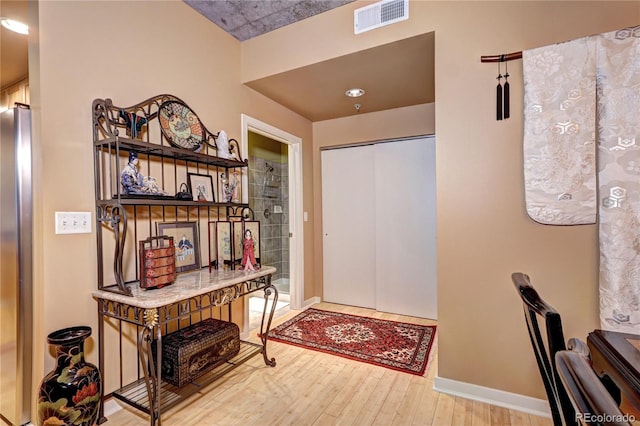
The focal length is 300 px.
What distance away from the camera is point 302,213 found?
11.9 ft

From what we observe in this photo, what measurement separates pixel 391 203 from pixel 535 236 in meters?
1.81

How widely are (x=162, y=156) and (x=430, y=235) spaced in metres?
2.63

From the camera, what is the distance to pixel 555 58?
1647 mm

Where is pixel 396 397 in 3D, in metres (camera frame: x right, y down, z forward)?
(0.48, 1.16, 1.91)

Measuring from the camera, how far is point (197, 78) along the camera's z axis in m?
2.35

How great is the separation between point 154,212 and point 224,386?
1256 mm

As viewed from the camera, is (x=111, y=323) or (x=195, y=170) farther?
(x=195, y=170)

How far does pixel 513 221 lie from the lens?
1.79 m

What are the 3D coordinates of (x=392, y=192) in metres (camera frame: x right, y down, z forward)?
(0.83, -0.23, 3.48)

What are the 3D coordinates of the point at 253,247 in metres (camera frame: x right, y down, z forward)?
(-0.50, 0.26, 2.29)

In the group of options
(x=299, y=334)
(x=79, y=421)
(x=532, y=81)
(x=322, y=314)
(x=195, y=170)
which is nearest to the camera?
(x=79, y=421)

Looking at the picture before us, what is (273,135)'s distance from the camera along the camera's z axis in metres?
3.20

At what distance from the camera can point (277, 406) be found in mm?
1828

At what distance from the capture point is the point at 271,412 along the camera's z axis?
1773 millimetres

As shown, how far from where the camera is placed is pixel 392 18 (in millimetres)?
2094

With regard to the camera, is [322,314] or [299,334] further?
[322,314]

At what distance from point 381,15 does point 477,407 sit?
260 cm

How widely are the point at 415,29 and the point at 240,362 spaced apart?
99.2 inches

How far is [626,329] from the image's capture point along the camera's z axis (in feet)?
5.01

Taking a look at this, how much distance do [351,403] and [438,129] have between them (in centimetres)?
180

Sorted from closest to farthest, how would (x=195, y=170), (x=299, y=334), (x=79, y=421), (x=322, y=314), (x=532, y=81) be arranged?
(x=79, y=421)
(x=532, y=81)
(x=195, y=170)
(x=299, y=334)
(x=322, y=314)

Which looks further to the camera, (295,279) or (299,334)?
(295,279)
